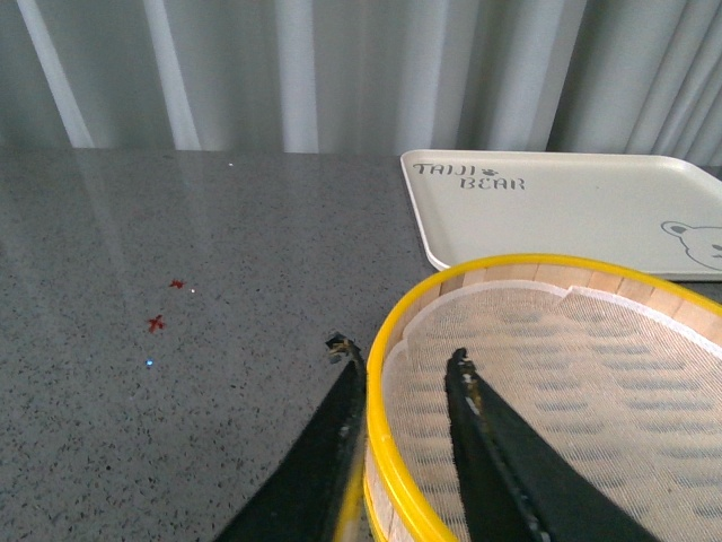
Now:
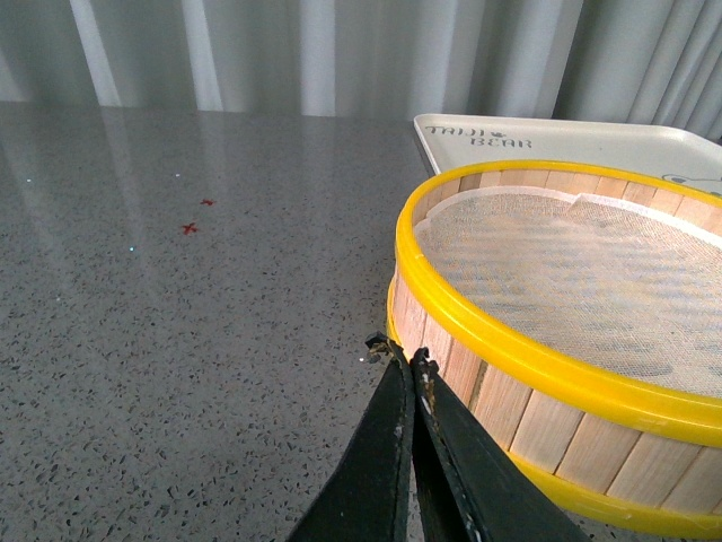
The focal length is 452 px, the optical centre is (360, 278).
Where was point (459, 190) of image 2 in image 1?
[440, 294]
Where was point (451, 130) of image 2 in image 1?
[440, 168]
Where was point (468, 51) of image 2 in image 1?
[457, 84]
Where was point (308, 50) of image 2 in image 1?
[288, 86]
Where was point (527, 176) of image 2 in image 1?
[514, 271]
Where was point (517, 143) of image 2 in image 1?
[509, 184]
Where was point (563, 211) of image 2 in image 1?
[553, 304]
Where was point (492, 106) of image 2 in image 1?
[484, 135]
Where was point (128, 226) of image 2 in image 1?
[90, 322]
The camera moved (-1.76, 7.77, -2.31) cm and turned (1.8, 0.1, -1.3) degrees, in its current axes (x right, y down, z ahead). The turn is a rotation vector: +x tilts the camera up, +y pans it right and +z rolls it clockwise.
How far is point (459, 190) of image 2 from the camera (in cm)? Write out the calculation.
Same point in image 1: (440, 294)
Lens distortion: small
Without the rotation = (440, 294) rotated by (-1.8, -0.1, 1.3) degrees = (439, 310)
Parallax in y = 310 - 190 = 120 px
Pixels from centre = 310 - 278 = 32 px
Depth = (focal length × move down - pixels from centre × move ahead) / parallax = (452 × 7.77 - 32 × (-2.31)) / 120 = (3512.04 - (-73.92)) / 120 = 3585.96 / 120 = 29.9 cm
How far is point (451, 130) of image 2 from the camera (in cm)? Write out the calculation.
Same point in image 1: (440, 168)
Lens distortion: small
Without the rotation = (440, 168) rotated by (-1.8, -0.1, 1.3) degrees = (441, 185)
Parallax in y = 185 - 130 = 55 px
Pixels from centre = 185 - 278 = -93 px
Depth = (focal length × move down - pixels from centre × move ahead) / parallax = (452 × 7.77 - (-93) × (-2.31)) / 55 = (3512.04 - 214.83) / 55 = 3297.21 / 55 = 59.9 cm
